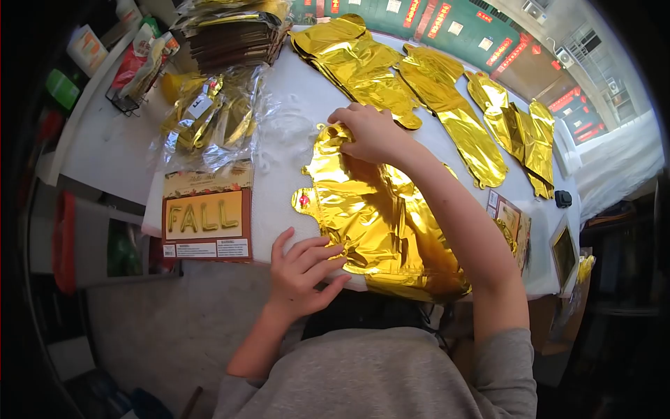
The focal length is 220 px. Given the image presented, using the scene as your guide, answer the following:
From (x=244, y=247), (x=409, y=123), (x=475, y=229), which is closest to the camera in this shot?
(x=475, y=229)

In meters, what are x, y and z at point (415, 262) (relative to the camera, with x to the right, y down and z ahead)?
(0.121, 0.066, 0.338)

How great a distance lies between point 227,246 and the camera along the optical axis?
30.9 centimetres

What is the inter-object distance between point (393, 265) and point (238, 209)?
264mm

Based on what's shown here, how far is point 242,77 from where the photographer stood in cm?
31.4

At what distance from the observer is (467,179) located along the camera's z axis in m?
0.366

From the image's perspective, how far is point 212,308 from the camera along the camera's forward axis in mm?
849

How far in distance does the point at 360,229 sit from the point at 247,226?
0.588 ft

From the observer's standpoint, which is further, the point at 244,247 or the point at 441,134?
the point at 441,134

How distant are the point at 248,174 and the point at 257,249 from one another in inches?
4.90

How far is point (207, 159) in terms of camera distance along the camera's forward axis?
0.917 ft

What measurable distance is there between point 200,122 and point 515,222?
2.191ft

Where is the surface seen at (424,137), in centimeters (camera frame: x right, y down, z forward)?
(15.8, -16.3, 36.6)

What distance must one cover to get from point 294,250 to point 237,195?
0.440 ft

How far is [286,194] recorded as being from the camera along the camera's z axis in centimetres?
33.1

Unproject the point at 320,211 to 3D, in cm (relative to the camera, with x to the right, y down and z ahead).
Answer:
(-3.4, -1.8, 33.3)

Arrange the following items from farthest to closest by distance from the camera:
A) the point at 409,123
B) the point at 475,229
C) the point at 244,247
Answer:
the point at 409,123 → the point at 244,247 → the point at 475,229

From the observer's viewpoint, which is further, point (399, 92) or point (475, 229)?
point (399, 92)

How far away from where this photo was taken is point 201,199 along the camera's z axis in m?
0.312

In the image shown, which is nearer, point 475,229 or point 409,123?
point 475,229

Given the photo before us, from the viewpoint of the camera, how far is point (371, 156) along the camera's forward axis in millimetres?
268

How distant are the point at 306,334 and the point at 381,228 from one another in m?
0.279

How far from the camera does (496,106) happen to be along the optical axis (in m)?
0.384
